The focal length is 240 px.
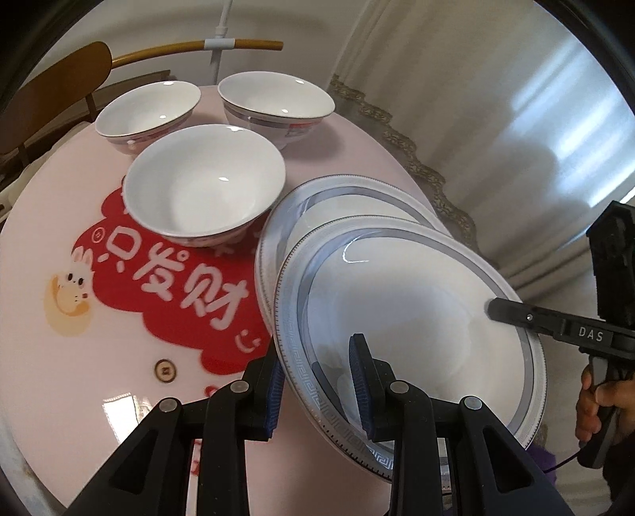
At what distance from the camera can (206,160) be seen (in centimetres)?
19.9

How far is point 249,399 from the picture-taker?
0.073 metres

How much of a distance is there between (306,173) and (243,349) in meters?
0.213

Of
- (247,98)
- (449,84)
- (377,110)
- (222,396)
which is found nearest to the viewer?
(222,396)

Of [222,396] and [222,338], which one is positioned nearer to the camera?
[222,396]

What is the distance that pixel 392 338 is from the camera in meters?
0.154

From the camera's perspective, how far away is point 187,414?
6.4 centimetres

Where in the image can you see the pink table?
(81,340)

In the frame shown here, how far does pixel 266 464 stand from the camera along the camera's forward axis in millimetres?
152

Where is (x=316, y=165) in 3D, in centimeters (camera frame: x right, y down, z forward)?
(-0.4, -13.6, 29.8)

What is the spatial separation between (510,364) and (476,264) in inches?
3.36

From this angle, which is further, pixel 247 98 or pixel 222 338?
pixel 247 98

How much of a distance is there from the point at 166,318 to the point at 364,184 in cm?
19.0

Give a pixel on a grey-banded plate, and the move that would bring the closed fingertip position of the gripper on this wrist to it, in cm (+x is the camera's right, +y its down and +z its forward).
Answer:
(337, 195), offset (1.4, -9.2, 4.6)

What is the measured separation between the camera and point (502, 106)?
0.566 meters

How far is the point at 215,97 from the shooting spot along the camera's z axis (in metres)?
0.310

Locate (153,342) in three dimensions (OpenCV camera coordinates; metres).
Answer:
(-0.132, 0.055, 0.162)

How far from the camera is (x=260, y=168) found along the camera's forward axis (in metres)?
0.202
